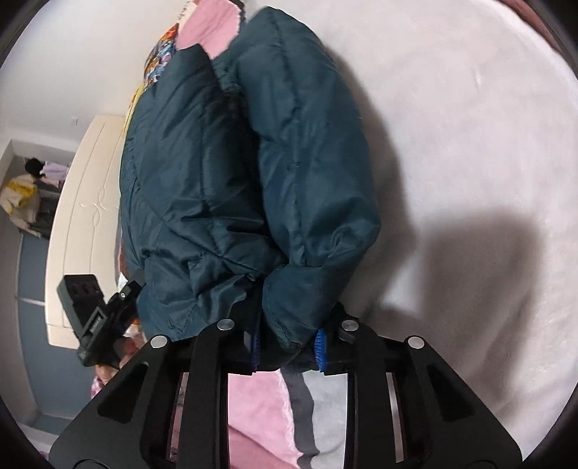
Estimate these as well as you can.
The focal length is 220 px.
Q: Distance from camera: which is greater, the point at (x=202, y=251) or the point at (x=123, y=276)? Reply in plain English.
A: Farther: the point at (x=123, y=276)
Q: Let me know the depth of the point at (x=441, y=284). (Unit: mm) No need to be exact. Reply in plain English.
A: The camera is 92 millimeters from the point at (x=441, y=284).
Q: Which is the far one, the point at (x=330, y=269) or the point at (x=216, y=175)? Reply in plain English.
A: My answer is the point at (x=216, y=175).
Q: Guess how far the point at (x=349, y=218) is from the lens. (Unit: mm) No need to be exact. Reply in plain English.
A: Its depth is about 89 millimeters.
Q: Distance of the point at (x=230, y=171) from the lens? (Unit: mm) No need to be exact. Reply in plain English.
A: Somewhere near 111 millimeters.
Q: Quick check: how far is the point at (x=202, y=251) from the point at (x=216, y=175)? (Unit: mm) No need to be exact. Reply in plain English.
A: Somewhere around 40 millimeters.
